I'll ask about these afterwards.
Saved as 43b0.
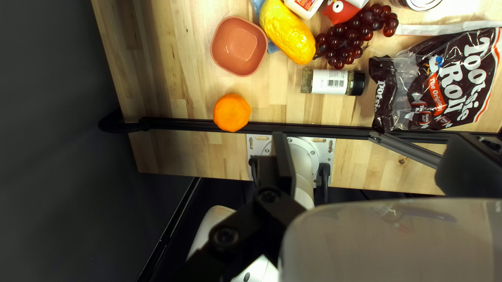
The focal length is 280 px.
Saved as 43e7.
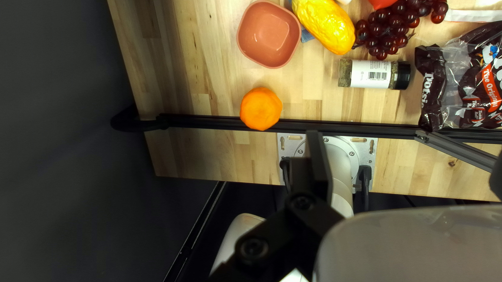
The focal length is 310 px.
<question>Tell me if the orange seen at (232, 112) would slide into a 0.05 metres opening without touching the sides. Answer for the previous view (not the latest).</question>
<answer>no</answer>
